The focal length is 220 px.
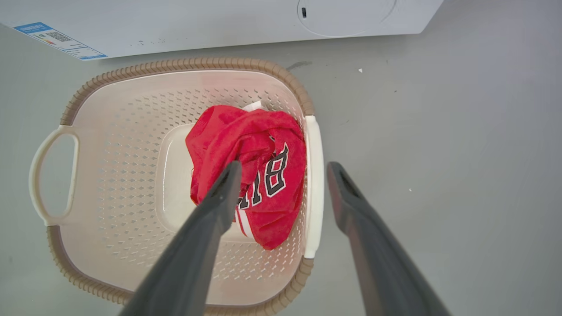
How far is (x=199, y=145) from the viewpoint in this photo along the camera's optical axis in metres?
0.290

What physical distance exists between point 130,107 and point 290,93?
0.776ft

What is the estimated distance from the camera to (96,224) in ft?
0.915

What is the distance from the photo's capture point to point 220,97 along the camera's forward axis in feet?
0.956

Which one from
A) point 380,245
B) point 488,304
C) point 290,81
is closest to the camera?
point 380,245

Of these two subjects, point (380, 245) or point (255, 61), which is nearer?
point (380, 245)

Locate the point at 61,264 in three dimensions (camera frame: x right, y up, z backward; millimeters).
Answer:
(-236, -120, -221)

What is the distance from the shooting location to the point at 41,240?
1.401ft

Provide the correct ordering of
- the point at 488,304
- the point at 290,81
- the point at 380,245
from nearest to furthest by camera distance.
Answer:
the point at 380,245, the point at 290,81, the point at 488,304

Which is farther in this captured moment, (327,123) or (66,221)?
(327,123)

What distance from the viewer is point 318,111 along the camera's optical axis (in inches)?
13.94

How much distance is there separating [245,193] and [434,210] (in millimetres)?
286

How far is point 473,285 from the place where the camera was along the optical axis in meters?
0.302

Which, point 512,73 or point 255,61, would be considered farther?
point 512,73

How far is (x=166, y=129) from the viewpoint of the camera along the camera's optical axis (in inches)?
14.86

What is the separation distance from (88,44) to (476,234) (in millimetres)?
708

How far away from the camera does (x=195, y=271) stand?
0.203ft

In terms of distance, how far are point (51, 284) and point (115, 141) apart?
0.391m

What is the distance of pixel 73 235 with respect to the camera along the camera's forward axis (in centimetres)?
25.0

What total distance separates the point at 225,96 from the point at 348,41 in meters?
0.227

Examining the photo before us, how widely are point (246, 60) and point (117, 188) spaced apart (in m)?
0.271

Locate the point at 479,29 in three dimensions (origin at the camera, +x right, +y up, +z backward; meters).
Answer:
(0.316, 0.197, -0.318)

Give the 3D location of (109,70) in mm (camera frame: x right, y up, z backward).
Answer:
(-355, 180, -443)
